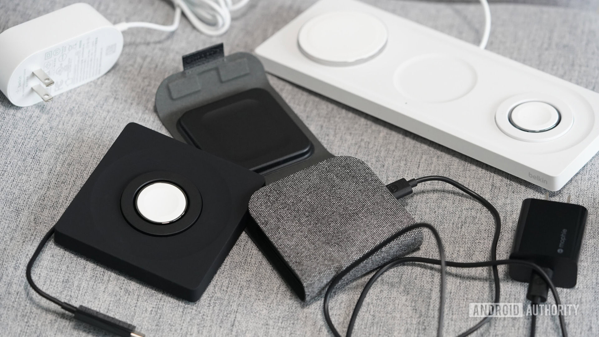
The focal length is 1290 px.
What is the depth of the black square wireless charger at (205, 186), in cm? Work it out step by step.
Edge pixels: (87, 179), (235, 244)
Actual size ~ 9.6 cm
Size in pixels = sqrt((235 - 87)**2 + (244 - 179)**2) = 162 px
Depth = focal length * actual size / size in pixels = 1290 * 9.6 / 162 = 76.4 cm
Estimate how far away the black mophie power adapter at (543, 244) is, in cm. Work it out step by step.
Edge pixels: (553, 201), (535, 303)
Actual size ~ 6.1 cm
Size in pixels = sqrt((553 - 535)**2 + (303 - 201)**2) = 104 px
Depth = focal length * actual size / size in pixels = 1290 * 6.1 / 104 = 75.7 cm
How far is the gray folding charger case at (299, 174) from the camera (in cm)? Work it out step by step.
Edge pixels: (190, 53), (368, 273)
Actual size ~ 17.2 cm
Size in pixels = sqrt((368 - 190)**2 + (273 - 53)**2) = 283 px
Depth = focal length * actual size / size in pixels = 1290 * 17.2 / 283 = 78.4 cm
